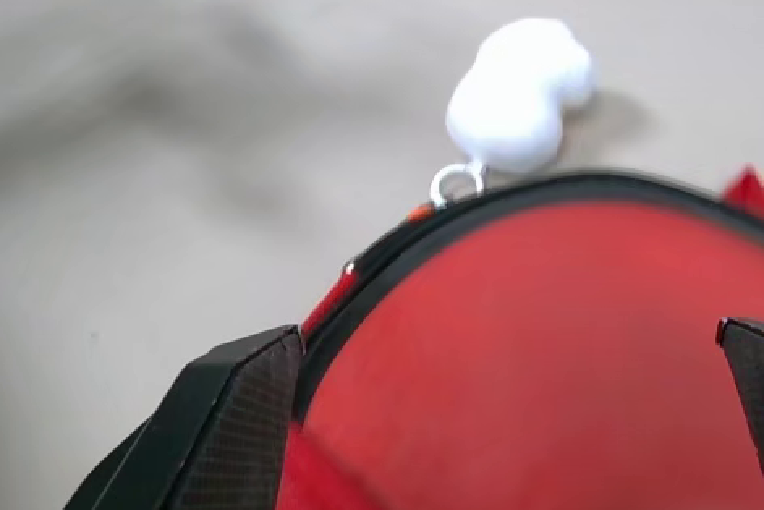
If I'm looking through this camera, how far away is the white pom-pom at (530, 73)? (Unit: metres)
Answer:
0.25 metres.
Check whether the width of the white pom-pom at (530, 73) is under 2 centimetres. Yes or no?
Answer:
No
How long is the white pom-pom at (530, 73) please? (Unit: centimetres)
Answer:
7 centimetres end to end.
